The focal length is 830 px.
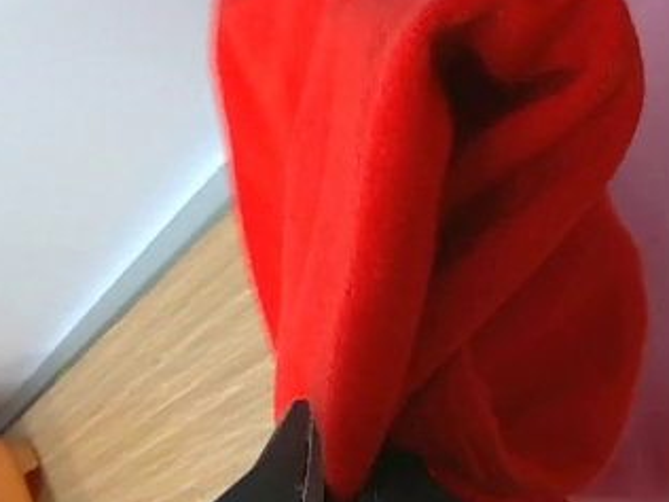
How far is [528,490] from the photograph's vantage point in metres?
0.120

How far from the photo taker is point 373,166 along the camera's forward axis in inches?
3.84

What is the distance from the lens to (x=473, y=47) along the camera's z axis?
0.104 m

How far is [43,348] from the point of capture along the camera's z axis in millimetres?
815

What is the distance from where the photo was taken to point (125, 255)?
0.654 meters

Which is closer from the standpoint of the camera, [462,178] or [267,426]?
[462,178]

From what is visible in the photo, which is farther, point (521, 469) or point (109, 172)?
point (109, 172)

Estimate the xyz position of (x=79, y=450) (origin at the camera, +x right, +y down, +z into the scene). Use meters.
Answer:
(-0.255, 0.199, 0.823)

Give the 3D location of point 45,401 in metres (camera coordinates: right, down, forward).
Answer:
(-0.304, 0.159, 0.873)

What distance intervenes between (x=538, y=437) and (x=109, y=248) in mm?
541

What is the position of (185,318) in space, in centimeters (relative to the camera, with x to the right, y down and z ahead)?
(-11.4, 5.3, 63.9)

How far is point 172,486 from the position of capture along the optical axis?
687mm

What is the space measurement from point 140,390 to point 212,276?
16.6cm

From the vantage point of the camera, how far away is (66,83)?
406 mm

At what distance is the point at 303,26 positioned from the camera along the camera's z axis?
7.58 inches

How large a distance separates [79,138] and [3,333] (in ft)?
1.100

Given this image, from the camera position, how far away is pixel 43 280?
648mm

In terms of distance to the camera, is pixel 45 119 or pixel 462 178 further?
pixel 45 119

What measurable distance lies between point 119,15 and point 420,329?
30.5cm

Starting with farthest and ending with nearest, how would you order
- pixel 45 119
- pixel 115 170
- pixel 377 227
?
pixel 115 170, pixel 45 119, pixel 377 227

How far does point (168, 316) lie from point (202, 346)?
50 millimetres

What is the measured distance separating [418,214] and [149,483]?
679mm

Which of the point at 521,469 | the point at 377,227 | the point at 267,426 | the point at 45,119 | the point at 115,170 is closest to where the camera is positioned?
the point at 377,227
